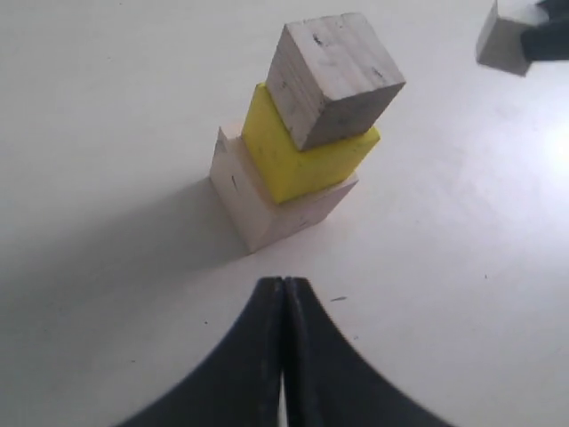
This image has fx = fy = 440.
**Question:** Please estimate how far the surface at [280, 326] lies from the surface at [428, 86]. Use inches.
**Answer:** 18.5 inches

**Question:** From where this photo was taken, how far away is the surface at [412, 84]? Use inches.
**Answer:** 19.7 inches

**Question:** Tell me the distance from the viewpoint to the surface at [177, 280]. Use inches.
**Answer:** 13.5 inches

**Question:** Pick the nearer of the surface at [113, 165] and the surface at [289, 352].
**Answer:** The surface at [289, 352]

